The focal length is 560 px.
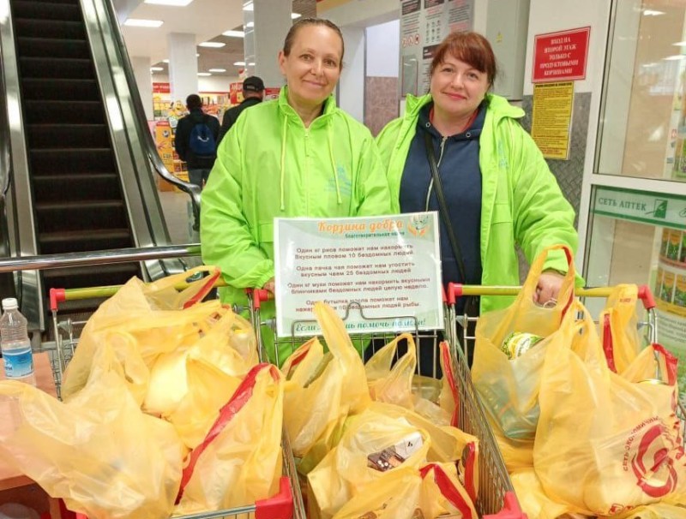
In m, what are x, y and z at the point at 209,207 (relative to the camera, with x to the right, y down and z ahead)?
(-0.44, -0.17, 1.87)

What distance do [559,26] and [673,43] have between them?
2.22 feet

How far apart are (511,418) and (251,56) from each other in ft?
30.9

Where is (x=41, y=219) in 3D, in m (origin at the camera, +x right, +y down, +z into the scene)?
(-2.64, -0.35, 4.93)

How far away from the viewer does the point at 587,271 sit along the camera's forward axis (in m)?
3.85

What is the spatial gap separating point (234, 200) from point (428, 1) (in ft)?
12.5

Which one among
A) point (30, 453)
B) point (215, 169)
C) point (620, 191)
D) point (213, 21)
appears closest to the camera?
point (30, 453)

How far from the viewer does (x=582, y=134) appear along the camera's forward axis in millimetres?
3605

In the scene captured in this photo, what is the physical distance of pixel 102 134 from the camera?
580 cm

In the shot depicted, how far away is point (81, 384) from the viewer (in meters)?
1.37

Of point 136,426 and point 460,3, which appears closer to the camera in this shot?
point 136,426

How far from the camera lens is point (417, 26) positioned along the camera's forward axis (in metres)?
5.07

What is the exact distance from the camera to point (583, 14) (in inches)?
137

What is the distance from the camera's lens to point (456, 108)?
196 centimetres

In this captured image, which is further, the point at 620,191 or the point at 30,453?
the point at 620,191

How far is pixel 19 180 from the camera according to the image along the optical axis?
4617 mm

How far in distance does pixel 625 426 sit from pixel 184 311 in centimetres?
104

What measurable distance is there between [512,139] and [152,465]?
1556 mm

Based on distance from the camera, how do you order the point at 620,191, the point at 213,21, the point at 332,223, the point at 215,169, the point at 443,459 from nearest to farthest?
the point at 443,459, the point at 332,223, the point at 215,169, the point at 620,191, the point at 213,21

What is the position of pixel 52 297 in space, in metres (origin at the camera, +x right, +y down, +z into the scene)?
(-0.81, 0.11, 1.57)

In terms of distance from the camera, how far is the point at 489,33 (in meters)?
4.10

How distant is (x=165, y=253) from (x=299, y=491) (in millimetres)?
1289

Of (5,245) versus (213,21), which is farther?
(213,21)
